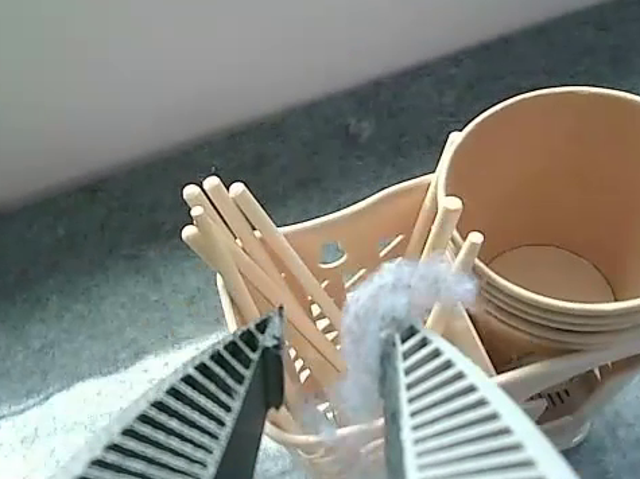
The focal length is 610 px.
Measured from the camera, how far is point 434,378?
4.13 inches

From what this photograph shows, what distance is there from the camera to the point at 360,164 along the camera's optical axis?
42.2 cm

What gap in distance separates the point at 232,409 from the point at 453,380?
1.49 inches

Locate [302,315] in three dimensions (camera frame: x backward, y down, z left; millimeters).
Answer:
(-217, 27, 6)

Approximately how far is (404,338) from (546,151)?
0.11 metres

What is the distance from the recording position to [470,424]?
0.09 m

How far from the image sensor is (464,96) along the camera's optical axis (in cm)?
44.5

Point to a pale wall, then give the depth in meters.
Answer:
[143, 30], 0.371 meters

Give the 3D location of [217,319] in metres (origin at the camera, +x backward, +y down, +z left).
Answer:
(-0.370, 0.049, 0.062)

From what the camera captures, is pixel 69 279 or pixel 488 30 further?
pixel 488 30

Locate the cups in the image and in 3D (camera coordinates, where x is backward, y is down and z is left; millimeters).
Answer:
(586, 211), at (-218, -10, -94)

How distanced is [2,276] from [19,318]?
0.130 feet

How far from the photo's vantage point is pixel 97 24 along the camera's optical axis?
35.7 centimetres

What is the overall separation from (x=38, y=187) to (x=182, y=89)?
0.434 ft

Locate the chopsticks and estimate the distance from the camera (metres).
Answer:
(260, 253), 0.206 metres

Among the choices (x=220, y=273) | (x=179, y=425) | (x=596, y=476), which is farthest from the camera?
(x=596, y=476)

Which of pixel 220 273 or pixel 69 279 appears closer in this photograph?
pixel 220 273

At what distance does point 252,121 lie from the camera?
0.46m

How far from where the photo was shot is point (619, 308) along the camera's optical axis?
0.494ft

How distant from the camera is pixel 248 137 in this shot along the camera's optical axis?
0.45 metres
